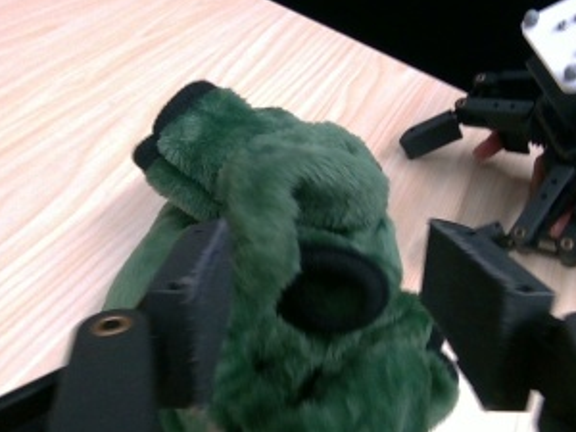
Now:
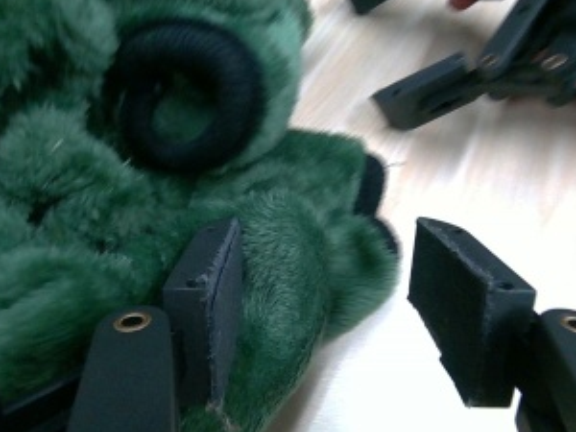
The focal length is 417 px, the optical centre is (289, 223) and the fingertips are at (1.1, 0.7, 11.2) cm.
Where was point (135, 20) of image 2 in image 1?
[305, 243]
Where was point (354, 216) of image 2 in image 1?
[427, 351]
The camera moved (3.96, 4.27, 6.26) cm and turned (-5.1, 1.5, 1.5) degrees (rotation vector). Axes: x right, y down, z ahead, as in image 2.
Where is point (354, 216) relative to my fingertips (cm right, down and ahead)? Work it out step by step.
Match in image 1: (427, 351)
Lens distortion: small
Without the rotation = (427, 351) rotated by (5.1, -1.5, -1.5) degrees = (415, 307)
Disparity in y = 307 - 216 = 91 px
Pixels from centre = 307 - 223 = 84 px
Depth = (focal length * move down - pixels from centre * move ahead) / disparity = (417 * 4.27 - 84 * 6.26) / 91 = (1780.59 - 525.84) / 91 = 1254.75 / 91 = 13.8 cm
Right of the camera = (x - centre x) * depth / focal length = (354 - 289) * 13.8 / 417 = 2.2 cm
Down from the camera = (y - centre y) * depth / focal length = (216 - 223) * 13.8 / 417 = -0.2 cm
Offset = (right, down, depth) - fingertips = (2.2, -0.2, 13.8) - (1.1, 0.7, 11.2) = (1.1, -0.9, 2.6) cm
Between the fingers? no
